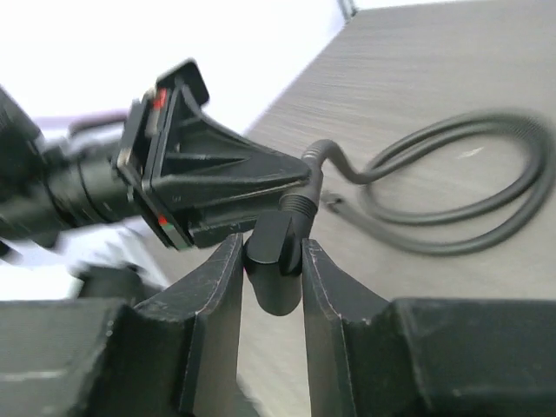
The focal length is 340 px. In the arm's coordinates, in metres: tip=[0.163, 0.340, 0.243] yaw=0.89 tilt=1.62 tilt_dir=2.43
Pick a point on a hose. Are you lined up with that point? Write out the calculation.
Hose: at (524, 128)
Going straight down, the gripper lands at: (272, 249)
Gap right in the image: about 0.204 m
Gap up in the image: about 0.232 m
Image right, in the arm's axes = (cos(yaw), sin(yaw)) = (cos(0.89), sin(0.89)) = (0.629, 0.777)
Image up, in the arm's axes = (-sin(yaw), cos(yaw)) = (-0.777, 0.629)
Move = gap right * image right + gap up * image up = 0.204 * (0.629, 0.777) + 0.232 * (-0.777, 0.629) = (-0.052, 0.304) m
Target = tip + move = (0.163, 0.340) + (-0.052, 0.304) = (0.111, 0.644) m
Length of the move = sqrt((-0.052)^2 + 0.304^2) = 0.308 m
Lined up (within 0.02 m)? 0.308 >= 0.02, so no
